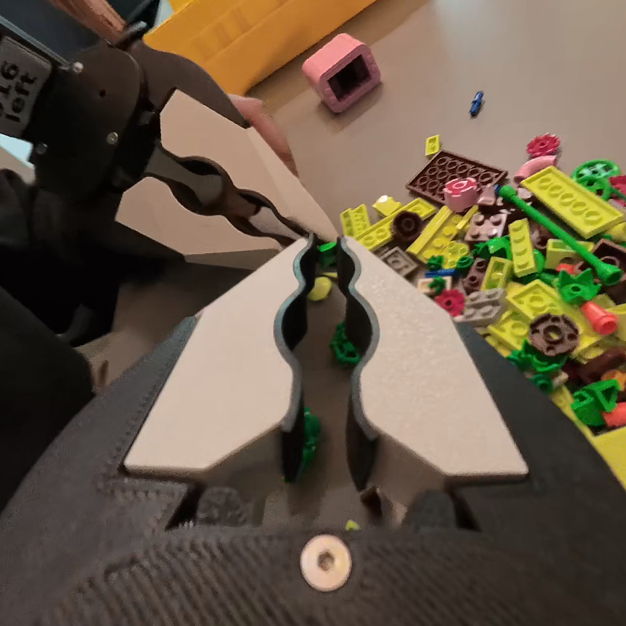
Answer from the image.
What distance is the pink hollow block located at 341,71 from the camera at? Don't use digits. thirty-two centimetres
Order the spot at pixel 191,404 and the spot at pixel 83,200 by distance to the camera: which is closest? the spot at pixel 191,404
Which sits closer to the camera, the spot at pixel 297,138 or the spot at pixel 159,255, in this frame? the spot at pixel 159,255
